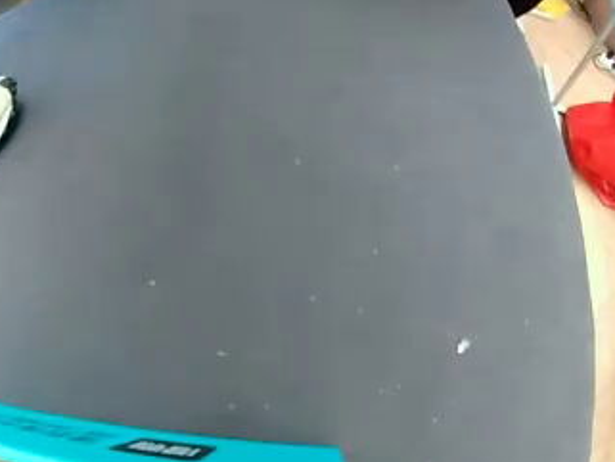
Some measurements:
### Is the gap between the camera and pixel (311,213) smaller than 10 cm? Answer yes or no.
no

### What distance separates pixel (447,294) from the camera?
30.8 cm

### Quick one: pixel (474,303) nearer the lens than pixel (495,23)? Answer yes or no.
yes

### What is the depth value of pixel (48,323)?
30.5 cm

